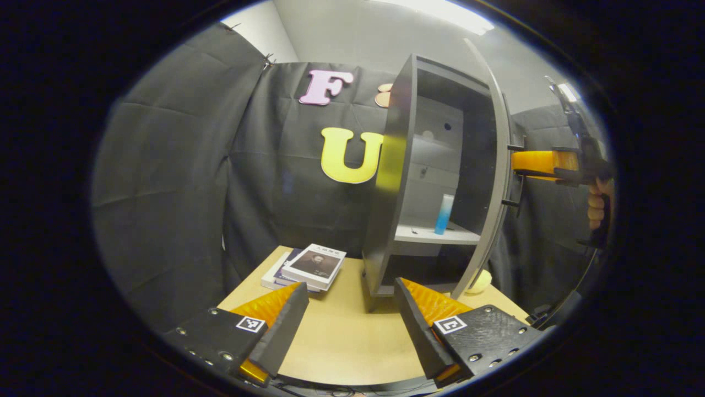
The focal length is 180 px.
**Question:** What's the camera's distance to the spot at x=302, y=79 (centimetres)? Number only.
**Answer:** 81

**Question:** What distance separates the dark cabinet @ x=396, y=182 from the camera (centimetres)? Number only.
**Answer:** 43

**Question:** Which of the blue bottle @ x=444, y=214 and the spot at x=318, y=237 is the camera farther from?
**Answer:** spot at x=318, y=237

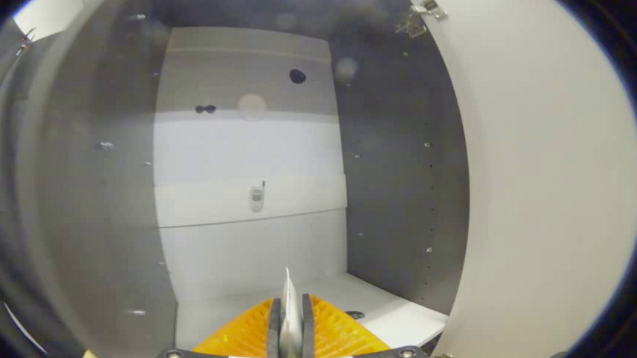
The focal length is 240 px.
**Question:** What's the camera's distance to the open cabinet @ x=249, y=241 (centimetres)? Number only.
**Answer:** 39

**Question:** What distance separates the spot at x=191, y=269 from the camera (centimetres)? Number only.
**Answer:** 34

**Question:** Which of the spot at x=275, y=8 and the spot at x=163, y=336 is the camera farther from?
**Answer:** spot at x=275, y=8

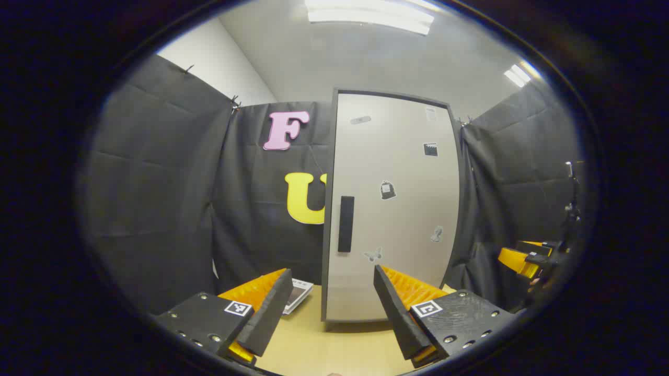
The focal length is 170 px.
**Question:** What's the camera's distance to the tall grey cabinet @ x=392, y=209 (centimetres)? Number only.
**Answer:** 39

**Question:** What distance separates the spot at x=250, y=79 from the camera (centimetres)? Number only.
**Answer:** 162

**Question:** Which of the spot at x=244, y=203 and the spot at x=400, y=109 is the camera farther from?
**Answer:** spot at x=244, y=203

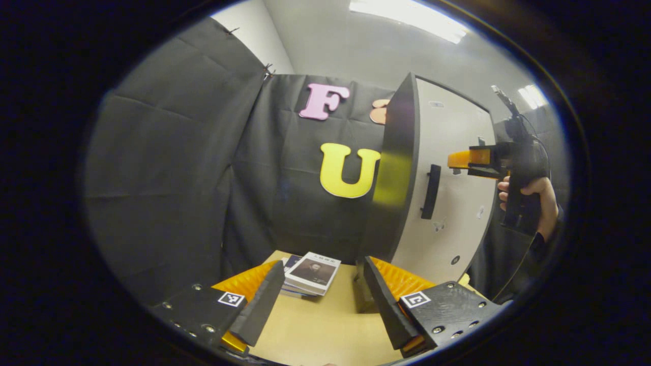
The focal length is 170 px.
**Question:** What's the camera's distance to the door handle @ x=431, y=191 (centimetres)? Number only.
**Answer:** 34

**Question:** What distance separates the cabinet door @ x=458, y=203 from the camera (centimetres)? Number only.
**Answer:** 35

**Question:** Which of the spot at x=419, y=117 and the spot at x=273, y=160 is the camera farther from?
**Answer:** spot at x=273, y=160

